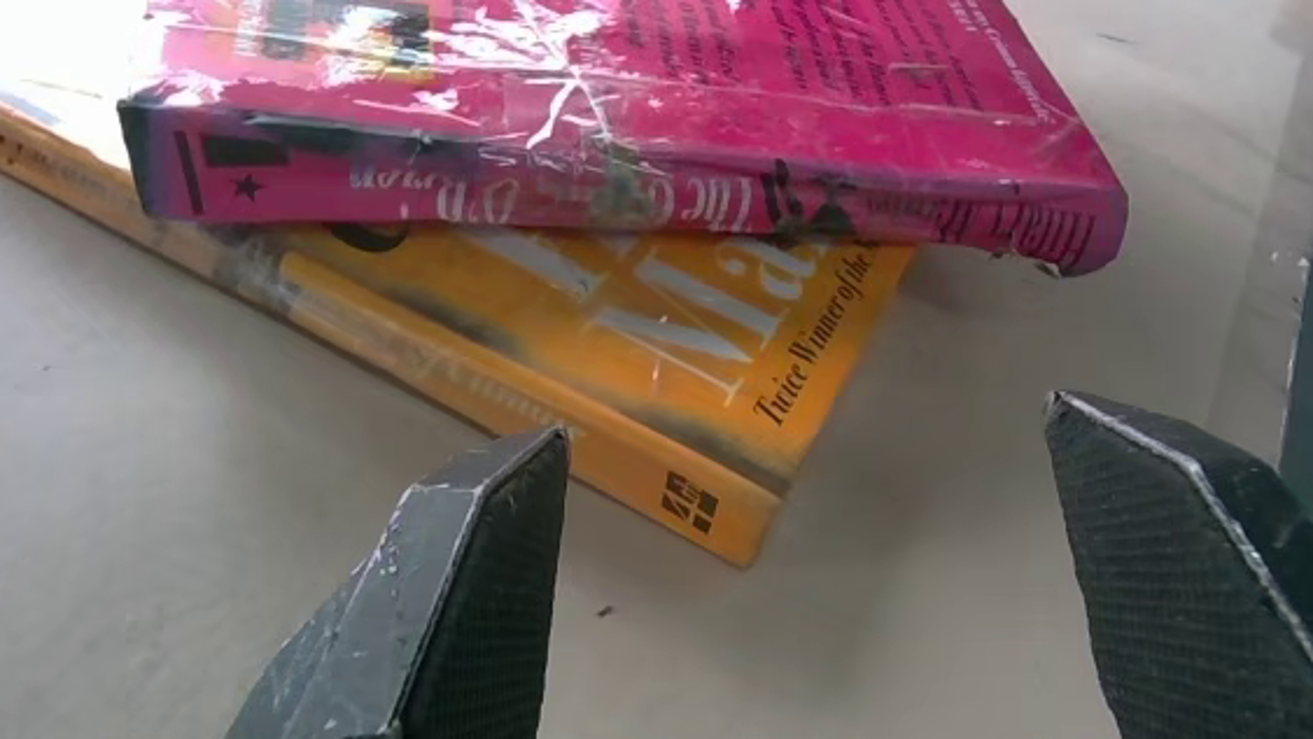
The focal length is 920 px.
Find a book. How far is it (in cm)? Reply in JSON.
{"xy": [409, 29], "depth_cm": 18.1}
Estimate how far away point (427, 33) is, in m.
0.182
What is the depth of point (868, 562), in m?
0.177
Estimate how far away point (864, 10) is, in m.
0.243
